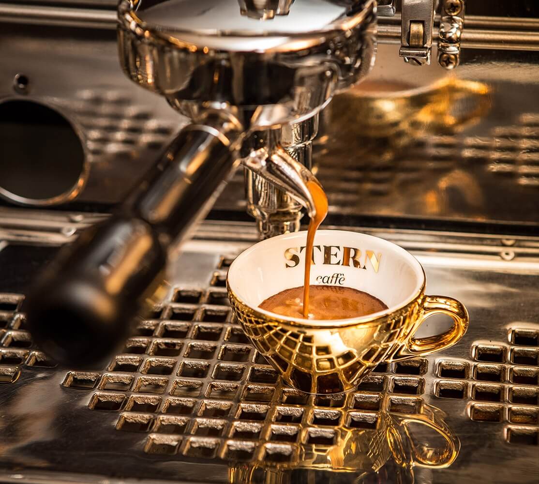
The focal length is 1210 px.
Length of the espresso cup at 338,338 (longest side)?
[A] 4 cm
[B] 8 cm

B

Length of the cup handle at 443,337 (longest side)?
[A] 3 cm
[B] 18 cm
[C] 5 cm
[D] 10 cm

A

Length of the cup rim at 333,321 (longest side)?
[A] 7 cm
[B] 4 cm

A

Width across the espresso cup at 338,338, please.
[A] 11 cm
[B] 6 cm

B

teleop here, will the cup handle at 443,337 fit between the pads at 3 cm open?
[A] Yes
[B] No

A

